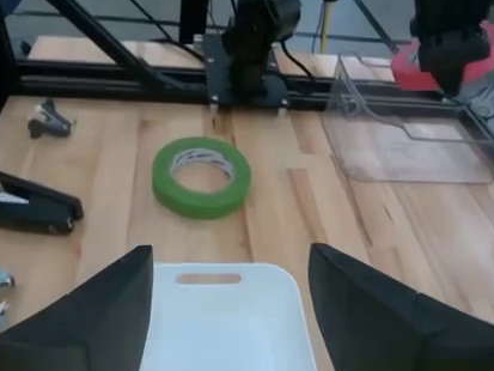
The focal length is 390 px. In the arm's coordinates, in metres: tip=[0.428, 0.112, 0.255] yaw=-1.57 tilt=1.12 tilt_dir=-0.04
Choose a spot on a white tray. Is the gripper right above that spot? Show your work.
White tray: at (229, 358)
Going straight down, the gripper lands: below the image
Offset right in the image ≈ 0.037 m
Offset up in the image ≈ 0.071 m
Image right, in the arm's axes = (cos(yaw), sin(yaw)) = (cos(-1.57), sin(-1.57)) = (0.001, -1.000)
Image up, in the arm's axes = (-sin(yaw), cos(yaw)) = (1.000, 0.001)
Move = offset right × image right + offset up × image up = 0.037 × (0.001, -1.000) + 0.071 × (1.000, 0.001) = (0.071, -0.037) m
Goal = tip + move = (0.428, 0.112) + (0.071, -0.037) = (0.499, 0.075) m
Length of the move = √(0.071² + (-0.037)²) = 0.080 m
Lined up (within 0.02 m)? 0.080 ≥ 0.02, so no
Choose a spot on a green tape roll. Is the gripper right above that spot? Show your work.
Green tape roll: at (194, 204)
Going straight down, the gripper lands: below the image
Offset right in the image ≈ 0.003 m
Offset up in the image ≈ 0.236 m
Image right, in the arm's axes = (cos(yaw), sin(yaw)) = (cos(-1.57), sin(-1.57)) = (0.001, -1.000)
Image up, in the arm's axes = (-sin(yaw), cos(yaw)) = (1.000, 0.001)
Move = offset right × image right + offset up × image up = 0.003 × (0.001, -1.000) + 0.236 × (1.000, 0.001) = (0.236, -0.003) m
Goal = tip + move = (0.428, 0.112) + (0.236, -0.003) = (0.664, 0.109) m
Length of the move = √(0.236² + (-0.003)²) = 0.236 m
Lined up (within 0.02 m)? 0.236 ≥ 0.02, so no
